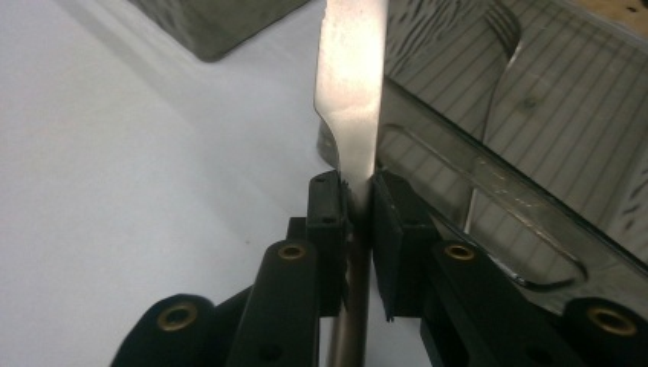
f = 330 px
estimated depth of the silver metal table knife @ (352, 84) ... 0.10 m
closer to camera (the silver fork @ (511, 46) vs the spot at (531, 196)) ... The spot at (531, 196)
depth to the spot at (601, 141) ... 0.21 m
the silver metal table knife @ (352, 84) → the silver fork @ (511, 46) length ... 0.21 m
